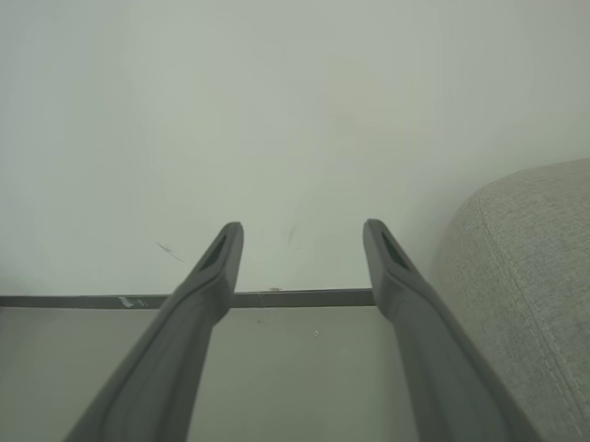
Question: Which is farther away in this picture, the spot at pixel (263, 381) or the spot at pixel (313, 143)?
Answer: The spot at pixel (263, 381) is more distant.

